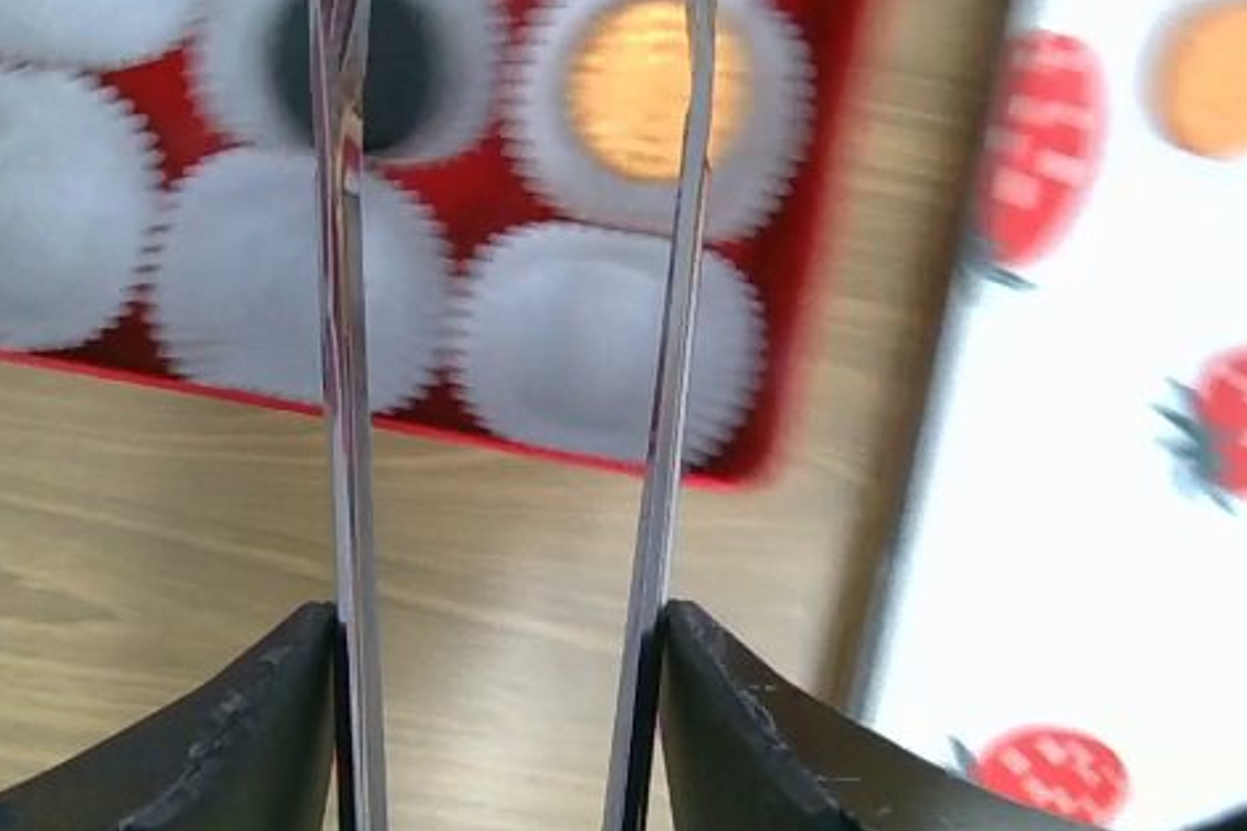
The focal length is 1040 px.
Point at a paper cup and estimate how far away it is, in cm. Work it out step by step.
Location: (9, 183)
Edge pixels: (7, 70), (7, 348)
Size in the image = 348 - 70 = 278 px
Real size ~ 7.2 cm
Depth = focal length * real size / size in the image = 1040 * 7.2 / 278 = 26.9 cm
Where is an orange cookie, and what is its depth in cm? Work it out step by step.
Location: (1232, 64)
Edge pixels: (1231, 1), (1231, 157)
Size in the image = 157 - 1 = 156 px
Real size ~ 4.3 cm
Depth = focal length * real size / size in the image = 1040 * 4.3 / 156 = 28.7 cm
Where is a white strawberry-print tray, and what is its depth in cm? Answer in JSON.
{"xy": [1110, 625], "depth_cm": 31.9}
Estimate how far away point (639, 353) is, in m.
0.299
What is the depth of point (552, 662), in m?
0.316
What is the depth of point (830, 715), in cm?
9.8
